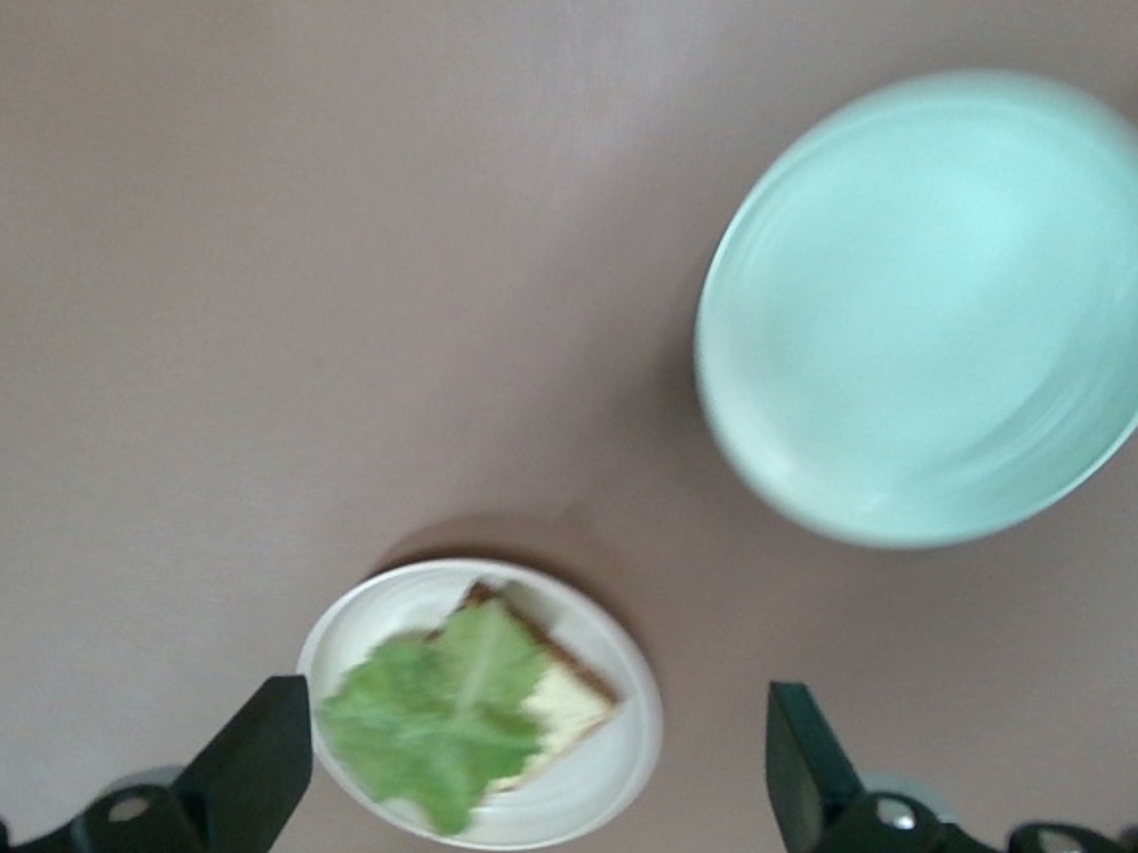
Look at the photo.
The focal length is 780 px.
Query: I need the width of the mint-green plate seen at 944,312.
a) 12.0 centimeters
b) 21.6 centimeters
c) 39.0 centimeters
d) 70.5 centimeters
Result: b) 21.6 centimeters
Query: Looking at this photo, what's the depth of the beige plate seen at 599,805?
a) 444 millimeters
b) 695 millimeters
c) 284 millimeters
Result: a) 444 millimeters
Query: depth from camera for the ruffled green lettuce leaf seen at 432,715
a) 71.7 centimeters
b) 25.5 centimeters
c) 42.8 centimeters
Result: c) 42.8 centimeters
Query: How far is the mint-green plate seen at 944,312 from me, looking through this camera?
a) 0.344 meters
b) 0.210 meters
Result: a) 0.344 meters
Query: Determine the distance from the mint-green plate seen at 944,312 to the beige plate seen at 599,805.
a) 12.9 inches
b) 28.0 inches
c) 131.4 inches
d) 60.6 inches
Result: a) 12.9 inches
